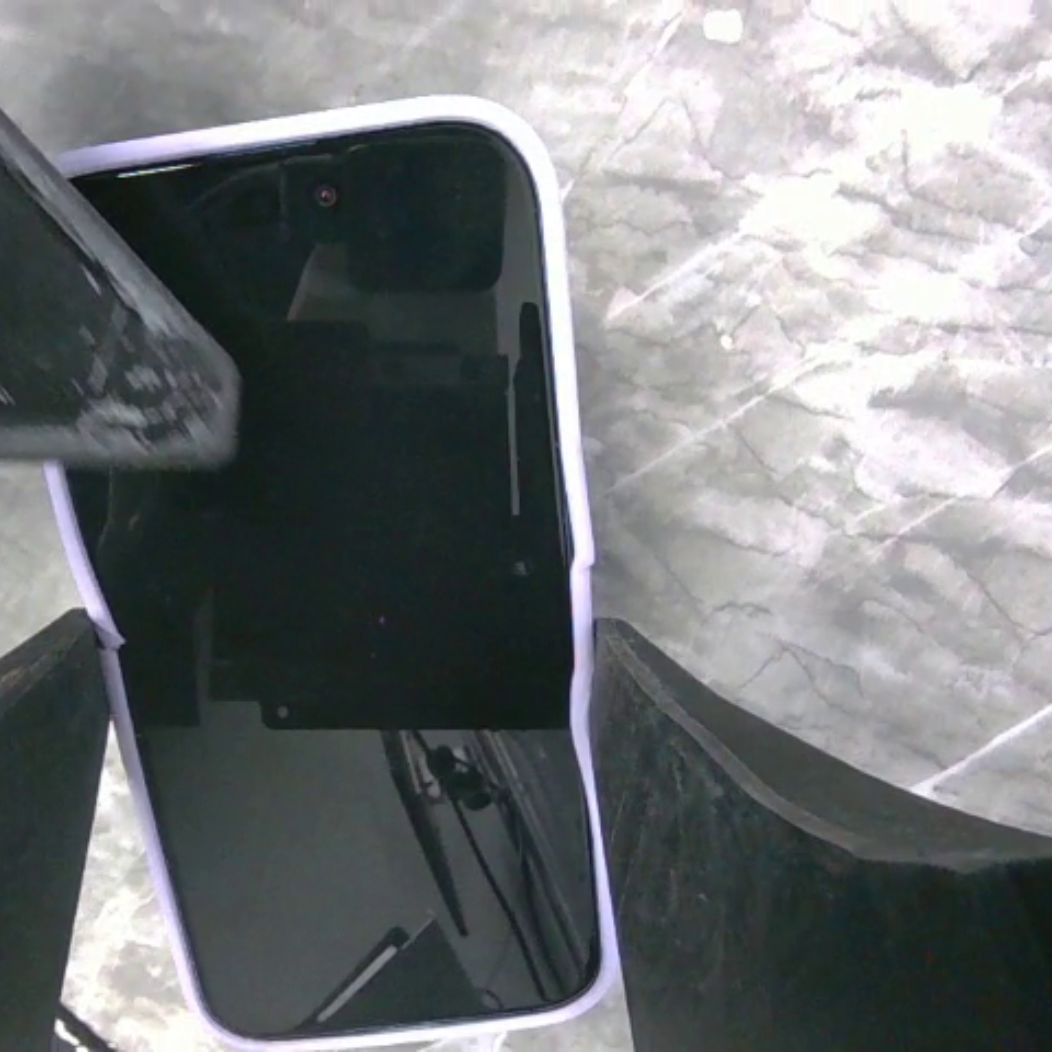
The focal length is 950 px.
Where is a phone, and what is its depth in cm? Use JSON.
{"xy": [336, 590], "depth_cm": 14.2}
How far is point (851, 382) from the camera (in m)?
0.178
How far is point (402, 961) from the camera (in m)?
0.161
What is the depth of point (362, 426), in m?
0.134
